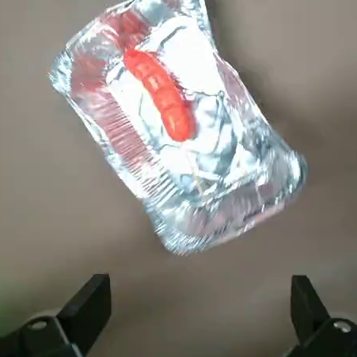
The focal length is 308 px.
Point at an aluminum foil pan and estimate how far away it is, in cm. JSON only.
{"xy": [226, 177], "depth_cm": 32.1}
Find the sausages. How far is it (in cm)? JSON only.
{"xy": [158, 94], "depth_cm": 29.9}
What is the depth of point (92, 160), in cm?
35.2
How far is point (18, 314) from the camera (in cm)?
44.3
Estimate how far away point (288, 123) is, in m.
0.311
